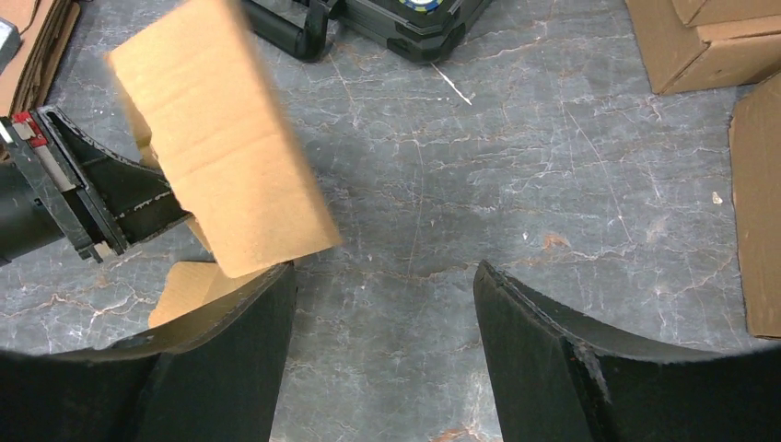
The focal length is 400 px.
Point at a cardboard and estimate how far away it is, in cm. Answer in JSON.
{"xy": [755, 129], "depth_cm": 28.4}
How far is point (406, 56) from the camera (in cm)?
34.3
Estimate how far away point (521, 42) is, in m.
0.35
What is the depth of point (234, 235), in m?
0.15
